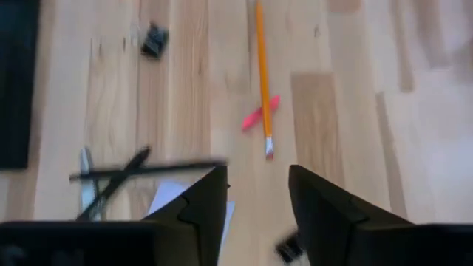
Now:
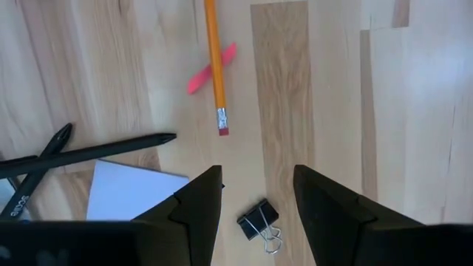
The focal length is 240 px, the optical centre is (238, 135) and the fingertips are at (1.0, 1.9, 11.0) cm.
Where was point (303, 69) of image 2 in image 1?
[331, 120]
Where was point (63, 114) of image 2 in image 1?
[145, 141]
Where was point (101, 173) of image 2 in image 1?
[162, 191]
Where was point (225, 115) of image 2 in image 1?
[271, 142]
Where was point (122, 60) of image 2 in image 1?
[195, 107]
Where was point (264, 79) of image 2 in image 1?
[301, 125]
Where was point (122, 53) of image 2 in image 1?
[196, 102]
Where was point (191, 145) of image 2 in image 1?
[239, 173]
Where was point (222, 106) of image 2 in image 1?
[270, 136]
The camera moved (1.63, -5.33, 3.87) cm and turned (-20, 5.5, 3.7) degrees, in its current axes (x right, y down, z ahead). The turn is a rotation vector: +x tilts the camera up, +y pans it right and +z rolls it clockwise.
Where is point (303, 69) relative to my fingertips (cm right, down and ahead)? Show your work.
In image 1: (331, 120)
Lens distortion: small
Without the rotation = (331, 120) rotated by (20, -5.5, -3.7) degrees = (308, 26)
Disparity in y = 26 - 69 = -43 px
Pixels from centre = 26 - 135 = -109 px
Depth = (focal length × move down - pixels from centre × move ahead) / disparity = (240 × (-5.33) - (-109) × 3.87) / (-43) = (-1279.2 - (-421.83)) / (-43) = -857.37 / (-43) = 19.9 cm
Right of the camera = (x - centre x) × depth / focal length = (303 - 238) × 19.9 / 240 = 5.4 cm
Down from the camera = (y - centre y) × depth / focal length = (69 - 135) × 19.9 / 240 = -5.5 cm
From the fingertips = (right, down, depth) - fingertips = (5.4, -5.5, 19.9) - (1.0, 1.9, 11.0) = (4.4, -7.4, 8.9) cm
Between the fingers? no
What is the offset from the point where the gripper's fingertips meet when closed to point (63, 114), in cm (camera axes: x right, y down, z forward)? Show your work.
In image 1: (145, 141)
Lens distortion: small
Without the rotation = (145, 141) rotated by (20, -5.5, -3.7) degrees = (109, 60)
Disparity in y = 60 - 114 = -54 px
Pixels from centre = 60 - 135 = -75 px
Depth = (focal length × move down - pixels from centre × move ahead) / disparity = (240 × (-5.33) - (-75) × 3.87) / (-54) = (-1279.2 - (-290.25)) / (-54) = -988.95 / (-54) = 18.3 cm
Right of the camera ≈ -13.5 cm
Down from the camera ≈ -1.6 cm
From the fingertips = (right, down, depth) - fingertips = (-13.5, -1.6, 18.3) - (1.0, 1.9, 11.0) = (-14.5, -3.5, 7.3) cm
Between the fingers? no
